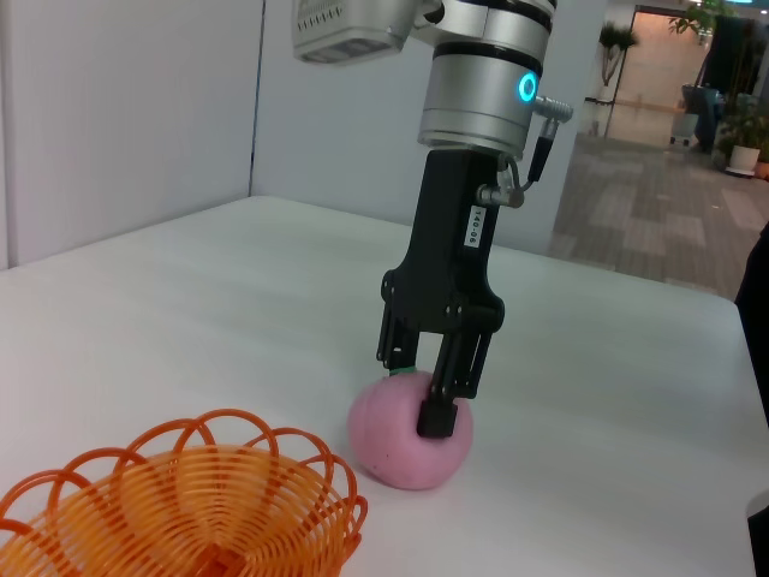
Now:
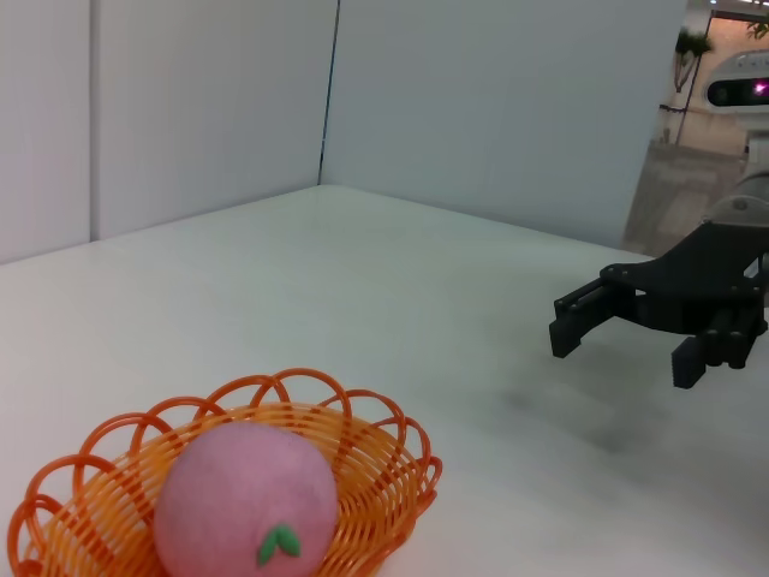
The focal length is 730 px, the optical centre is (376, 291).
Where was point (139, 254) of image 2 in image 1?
[61, 279]
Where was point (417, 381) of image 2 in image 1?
[348, 406]
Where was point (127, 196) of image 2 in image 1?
[47, 219]
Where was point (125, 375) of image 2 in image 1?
[45, 416]
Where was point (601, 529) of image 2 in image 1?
[526, 552]
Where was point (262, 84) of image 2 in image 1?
[186, 98]
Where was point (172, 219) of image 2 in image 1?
[96, 239]
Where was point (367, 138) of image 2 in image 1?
[297, 148]
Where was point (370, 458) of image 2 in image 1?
[298, 498]
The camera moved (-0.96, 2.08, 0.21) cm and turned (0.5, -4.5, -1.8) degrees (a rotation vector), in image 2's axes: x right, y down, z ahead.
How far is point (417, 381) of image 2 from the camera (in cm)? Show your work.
Match in image 1: (348, 406)
Lens distortion: small
With the camera's turn undone = (348, 406) rotated by (-0.5, 4.5, 1.8) degrees = (402, 412)
Shift in y = 412 - 381 = 31 px
Pixels from centre = 412 - 291 = 121 px
Depth = (focal length × move down - pixels from centre × move ahead) / shift = (730 × 2.08 - 121 × 0.21) / 31 = (1518.4 - 25.41) / 31 = 1492.99 / 31 = 48.2 cm
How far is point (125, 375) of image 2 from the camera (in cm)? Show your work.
Match in image 1: (45, 416)
Lens distortion: small
With the camera's turn undone = (45, 416) rotated by (-0.5, 4.5, 1.8) degrees = (108, 409)
Shift in y = 409 - 375 = 34 px
Pixels from centre = 409 - 291 = 118 px
Depth = (focal length × move down - pixels from centre × move ahead) / shift = (730 × 2.08 - 118 × 0.21) / 34 = (1518.4 - 24.78) / 34 = 1493.62 / 34 = 43.9 cm
